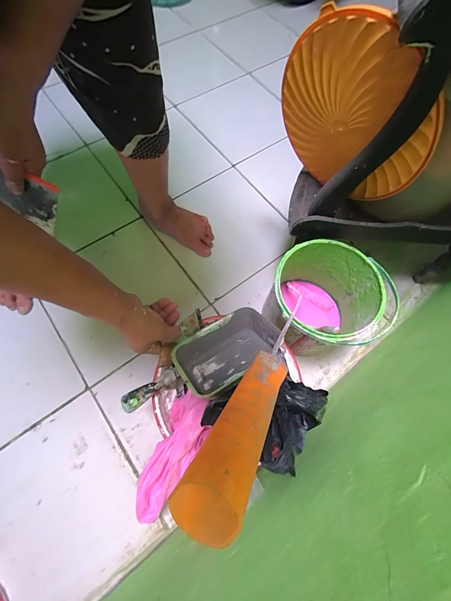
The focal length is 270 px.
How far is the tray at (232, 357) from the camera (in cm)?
46.4
